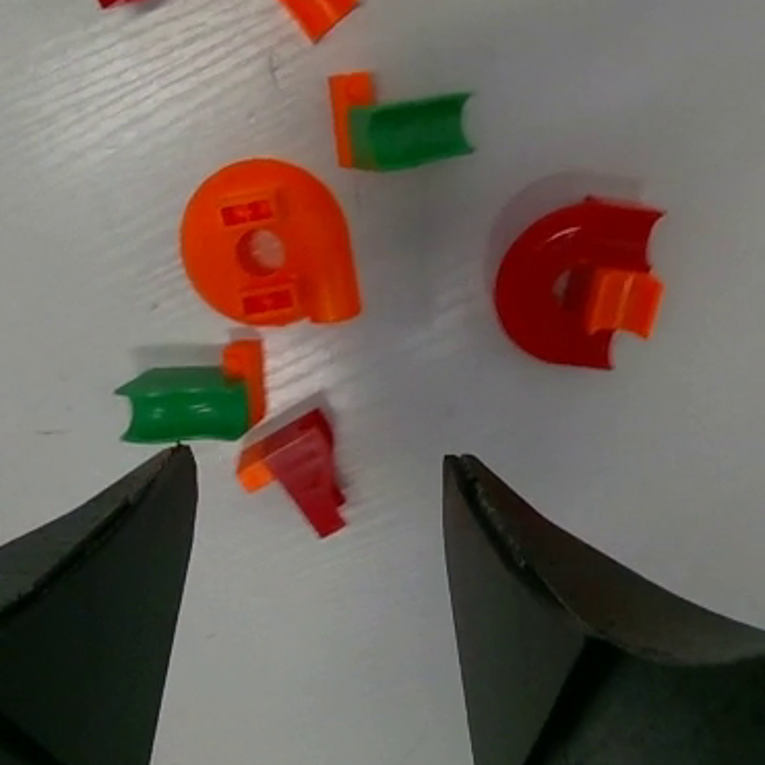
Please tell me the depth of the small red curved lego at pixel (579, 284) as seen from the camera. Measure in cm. Approximately 21.7 cm.
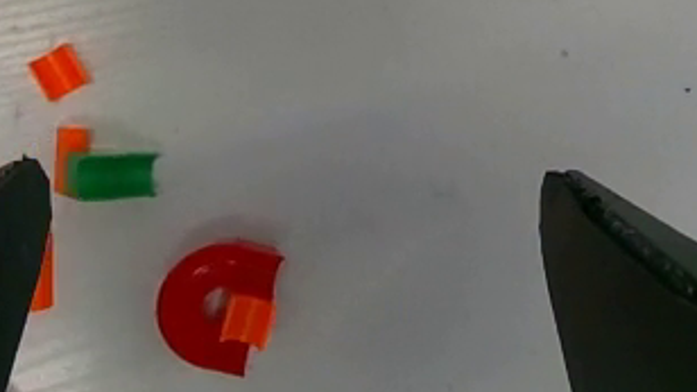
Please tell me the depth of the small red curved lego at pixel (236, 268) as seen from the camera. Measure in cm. Approximately 31.5 cm.
